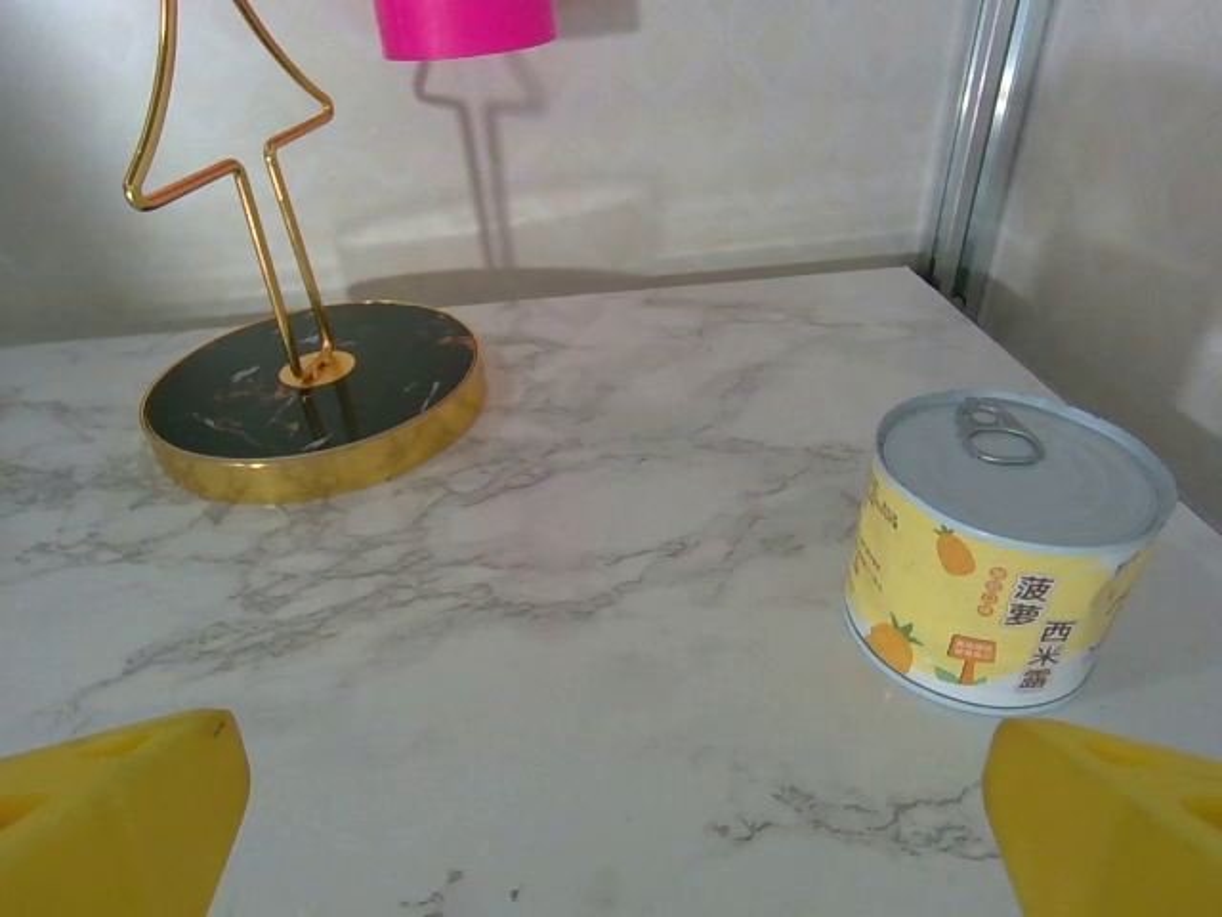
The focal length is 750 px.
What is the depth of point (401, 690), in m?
0.227
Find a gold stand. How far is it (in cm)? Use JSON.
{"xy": [252, 421], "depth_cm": 32.0}
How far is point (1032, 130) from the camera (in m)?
0.431
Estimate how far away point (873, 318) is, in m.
0.416
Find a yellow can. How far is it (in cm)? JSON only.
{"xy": [1016, 511], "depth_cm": 18.7}
